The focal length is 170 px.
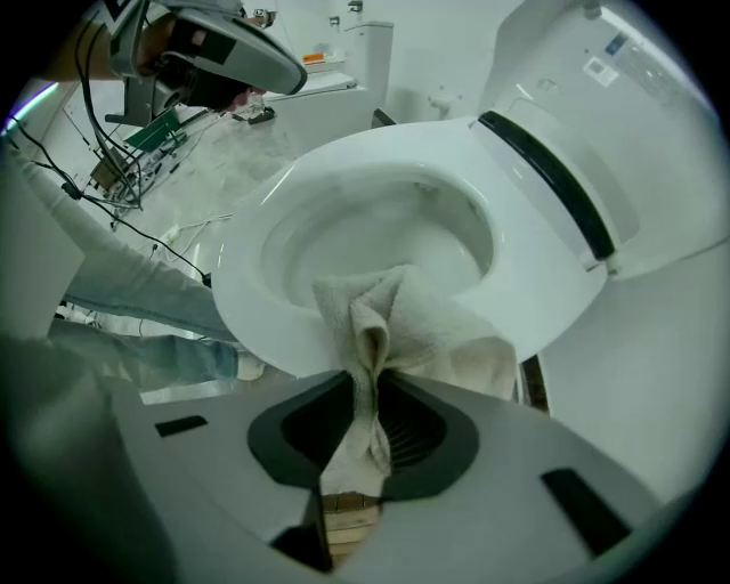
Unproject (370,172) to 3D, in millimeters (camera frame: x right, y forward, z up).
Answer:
(5, 222, 170)

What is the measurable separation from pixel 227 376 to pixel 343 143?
26.43 inches

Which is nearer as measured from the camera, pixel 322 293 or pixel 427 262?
pixel 322 293

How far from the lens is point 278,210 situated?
200 mm

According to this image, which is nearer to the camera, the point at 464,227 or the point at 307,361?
the point at 307,361

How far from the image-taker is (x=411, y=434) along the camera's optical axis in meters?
0.070

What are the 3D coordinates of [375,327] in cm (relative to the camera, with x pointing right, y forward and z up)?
(0.5, 10.1, -2.3)

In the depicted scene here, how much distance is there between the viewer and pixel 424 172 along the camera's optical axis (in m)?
0.233

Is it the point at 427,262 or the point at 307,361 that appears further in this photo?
the point at 427,262

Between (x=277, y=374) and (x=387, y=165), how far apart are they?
0.645 metres

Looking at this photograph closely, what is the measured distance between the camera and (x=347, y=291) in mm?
115

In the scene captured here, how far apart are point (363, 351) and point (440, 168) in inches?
11.01

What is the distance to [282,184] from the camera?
195 mm

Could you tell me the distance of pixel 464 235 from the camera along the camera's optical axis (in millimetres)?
327

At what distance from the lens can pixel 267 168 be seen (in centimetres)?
82.8

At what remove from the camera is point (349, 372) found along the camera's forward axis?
0.318ft

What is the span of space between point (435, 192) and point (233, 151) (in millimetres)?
1590

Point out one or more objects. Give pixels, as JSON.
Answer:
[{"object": "cloth", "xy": [423, 325]}]
